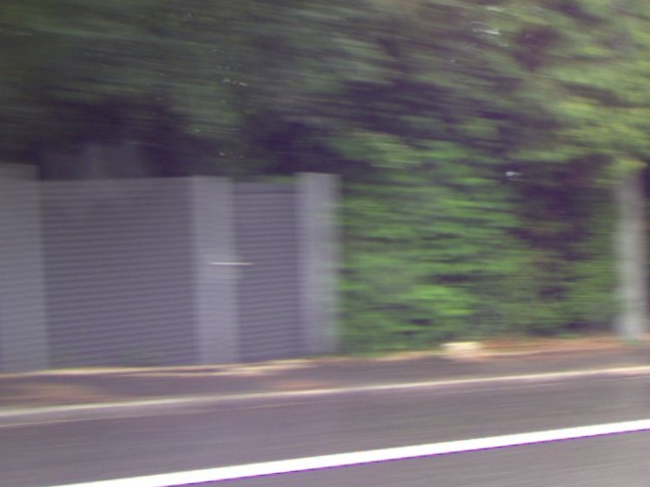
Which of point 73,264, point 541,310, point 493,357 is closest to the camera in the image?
point 73,264

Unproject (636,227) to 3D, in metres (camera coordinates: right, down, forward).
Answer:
(4.12, -0.20, 11.86)

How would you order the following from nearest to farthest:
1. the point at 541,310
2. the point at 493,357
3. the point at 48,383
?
the point at 48,383, the point at 493,357, the point at 541,310

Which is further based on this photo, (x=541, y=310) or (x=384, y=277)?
(x=541, y=310)

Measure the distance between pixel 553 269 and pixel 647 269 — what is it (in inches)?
73.2

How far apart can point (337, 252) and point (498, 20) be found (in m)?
2.98

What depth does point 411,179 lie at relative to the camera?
10.1 meters

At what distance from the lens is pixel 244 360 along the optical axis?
29.8ft

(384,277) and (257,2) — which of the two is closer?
(257,2)

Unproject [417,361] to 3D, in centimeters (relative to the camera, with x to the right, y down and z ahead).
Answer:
(103, 125, 1015)

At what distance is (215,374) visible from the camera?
8.42 metres

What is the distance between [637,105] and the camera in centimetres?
999

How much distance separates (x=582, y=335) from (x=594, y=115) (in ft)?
8.90

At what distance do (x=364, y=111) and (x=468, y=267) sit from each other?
2155 millimetres

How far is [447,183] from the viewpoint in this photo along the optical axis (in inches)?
406

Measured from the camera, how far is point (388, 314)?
10.1 m

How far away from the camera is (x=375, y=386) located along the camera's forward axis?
28.2ft

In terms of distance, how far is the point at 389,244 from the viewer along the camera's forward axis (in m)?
10.1

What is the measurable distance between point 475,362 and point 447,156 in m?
2.26

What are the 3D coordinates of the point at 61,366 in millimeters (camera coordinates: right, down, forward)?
(-2303, 1047, 8530)

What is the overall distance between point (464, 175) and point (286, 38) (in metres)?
3.01

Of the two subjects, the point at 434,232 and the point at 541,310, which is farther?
the point at 541,310

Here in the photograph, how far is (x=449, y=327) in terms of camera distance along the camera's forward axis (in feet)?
35.5
